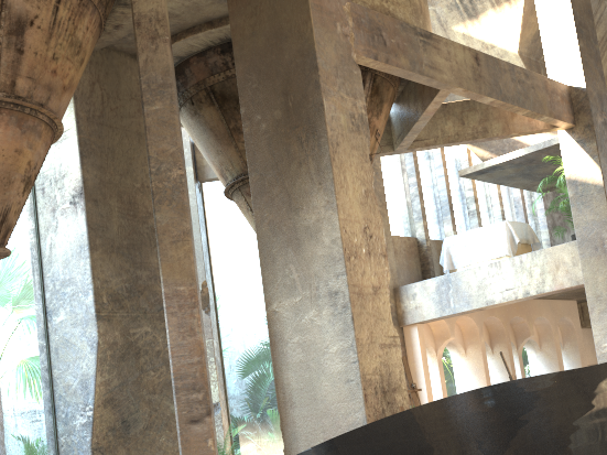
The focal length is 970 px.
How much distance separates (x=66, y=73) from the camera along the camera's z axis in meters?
9.70

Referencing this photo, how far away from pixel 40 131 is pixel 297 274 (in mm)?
2822

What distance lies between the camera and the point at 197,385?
9040 millimetres

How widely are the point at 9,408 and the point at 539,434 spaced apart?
154ft

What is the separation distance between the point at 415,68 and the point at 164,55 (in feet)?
11.4

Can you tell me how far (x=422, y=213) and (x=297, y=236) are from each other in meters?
9.74

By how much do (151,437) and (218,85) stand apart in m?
4.34

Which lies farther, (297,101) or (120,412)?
(120,412)

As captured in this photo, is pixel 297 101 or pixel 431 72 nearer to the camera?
pixel 297 101

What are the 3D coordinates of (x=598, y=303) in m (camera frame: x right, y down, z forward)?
(4.44, 1.14, 14.23)

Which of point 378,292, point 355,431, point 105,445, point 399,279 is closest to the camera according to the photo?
point 355,431

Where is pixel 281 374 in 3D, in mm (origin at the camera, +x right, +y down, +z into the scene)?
(-207, 1388, 9143)

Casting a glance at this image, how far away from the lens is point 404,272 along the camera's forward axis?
18.1 meters

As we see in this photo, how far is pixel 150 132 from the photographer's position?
958 cm

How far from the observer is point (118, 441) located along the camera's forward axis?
11.1 m

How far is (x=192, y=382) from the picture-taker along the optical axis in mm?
9046

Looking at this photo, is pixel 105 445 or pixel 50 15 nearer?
pixel 50 15

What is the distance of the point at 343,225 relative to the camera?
878 cm

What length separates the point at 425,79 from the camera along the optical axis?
476 inches

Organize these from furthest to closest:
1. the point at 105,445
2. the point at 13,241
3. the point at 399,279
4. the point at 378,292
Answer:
1. the point at 13,241
2. the point at 399,279
3. the point at 105,445
4. the point at 378,292

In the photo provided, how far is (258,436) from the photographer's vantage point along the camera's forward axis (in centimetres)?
5549

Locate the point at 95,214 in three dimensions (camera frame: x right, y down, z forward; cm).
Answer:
(-235, -14, 1125)

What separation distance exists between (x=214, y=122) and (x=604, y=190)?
5995mm
